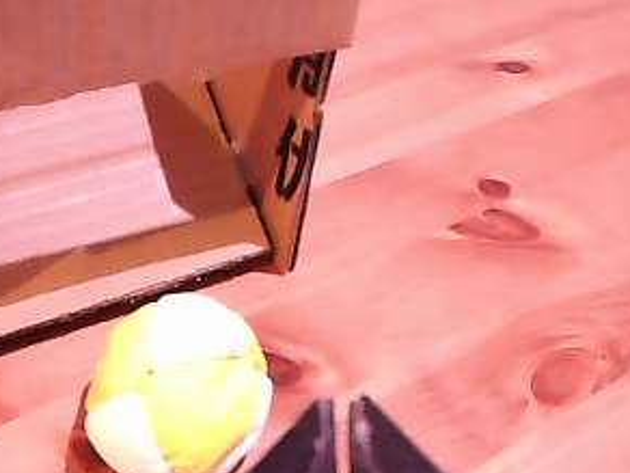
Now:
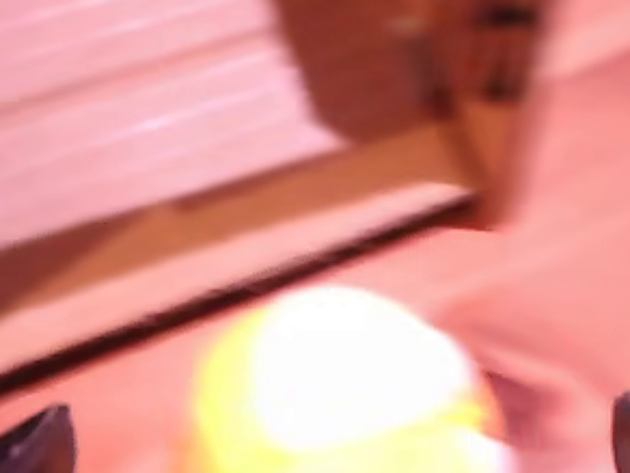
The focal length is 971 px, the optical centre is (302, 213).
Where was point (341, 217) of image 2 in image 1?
[187, 261]
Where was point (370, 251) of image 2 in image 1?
[204, 282]
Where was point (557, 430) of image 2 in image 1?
[305, 384]
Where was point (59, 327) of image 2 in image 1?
[12, 318]
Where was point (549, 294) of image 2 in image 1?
[309, 311]
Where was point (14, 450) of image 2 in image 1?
on the gripper
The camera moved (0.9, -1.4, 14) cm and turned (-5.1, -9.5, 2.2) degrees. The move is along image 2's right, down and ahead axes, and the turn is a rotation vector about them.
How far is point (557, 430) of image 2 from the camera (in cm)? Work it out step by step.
In image 1: (305, 384)
Lens distortion: small
Corrected for the turn = (305, 384) rotated by (5.1, 9.5, -2.2) degrees = (472, 294)
Parallax in y = 294 - 430 = -136 px
Pixels from centre = 294 - 213 = 81 px
Depth = (focal length · move down - pixels from centre · move ahead) / parallax = (971 · (-1.4) - 81 · 14) / (-136) = (-1359.4 - 1134) / (-136) = -2493.4 / (-136) = 18.3 cm
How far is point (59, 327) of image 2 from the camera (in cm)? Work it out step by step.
In image 1: (12, 318)
Lens distortion: small
Corrected for the turn = (12, 318) rotated by (5.1, 9.5, -2.2) degrees = (184, 236)
Parallax in x = 184 - 59 = 125 px
Pixels from centre = 184 - 302 = -118 px
Depth = (focal length · move right - pixels from centre · move ahead) / parallax = (971 · 0.9 - (-118) · 14) / 125 = (873.9 - (-1652)) / 125 = 2525.9 / 125 = 20.2 cm
